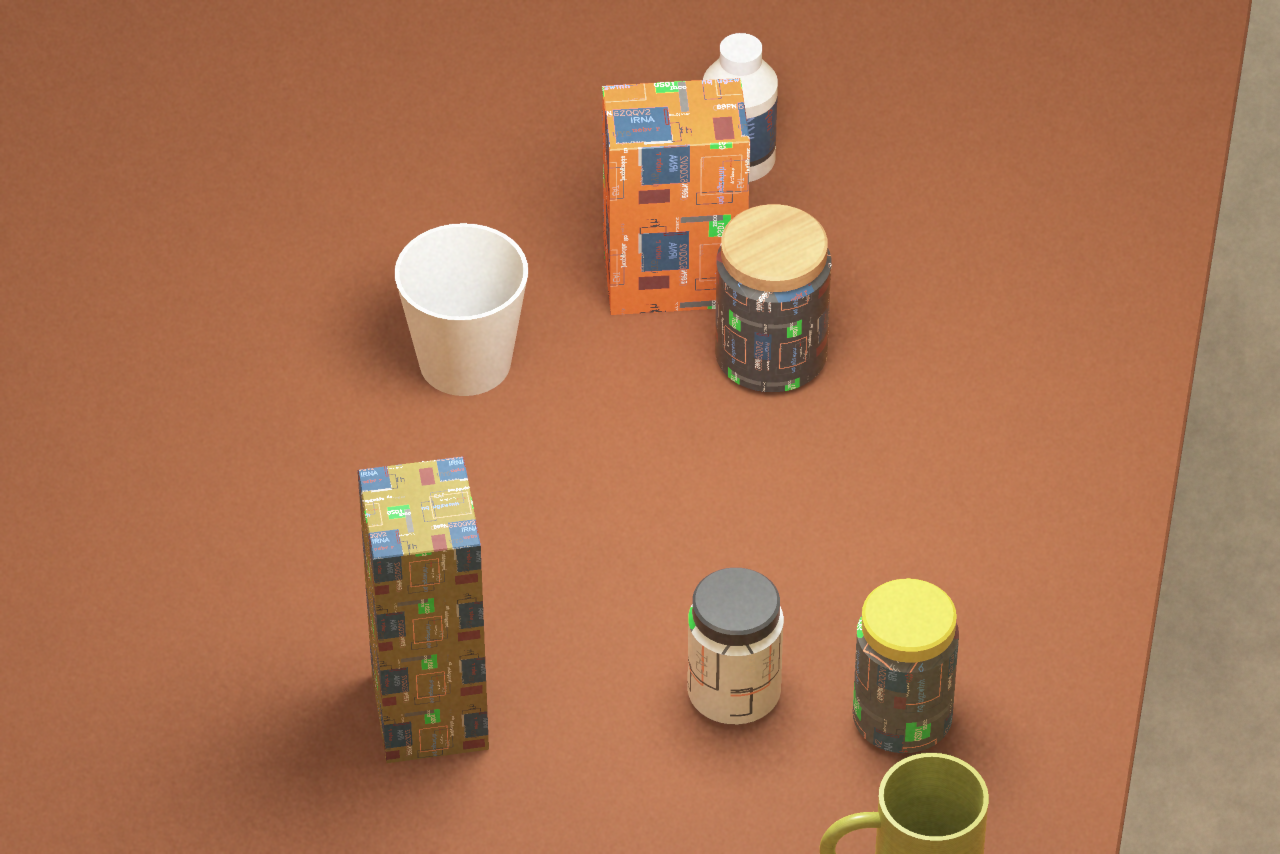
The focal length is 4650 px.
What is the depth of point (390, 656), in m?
2.92
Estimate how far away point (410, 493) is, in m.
2.88
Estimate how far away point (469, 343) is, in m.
3.16
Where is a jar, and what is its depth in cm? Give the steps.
Pixel: (905, 666)
Edges: (855, 663), (955, 668)
Apparent size = sqrt((955 - 855)^2 + (668 - 663)^2) = 100 px
Physical size ≈ 6.3 cm
Distance = focal length * physical size / apparent size = 4650 * 6.3 / 100 = 292.9 cm
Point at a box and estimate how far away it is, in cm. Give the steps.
Pixel: (670, 189)
Edges: (603, 197), (748, 195)
Apparent size = sqrt((748 - 603)^2 + (197 - 195)^2) = 145 px
Physical size ≈ 10.0 cm
Distance = focal length * physical size / apparent size = 4650 * 10.0 / 145 = 320.7 cm
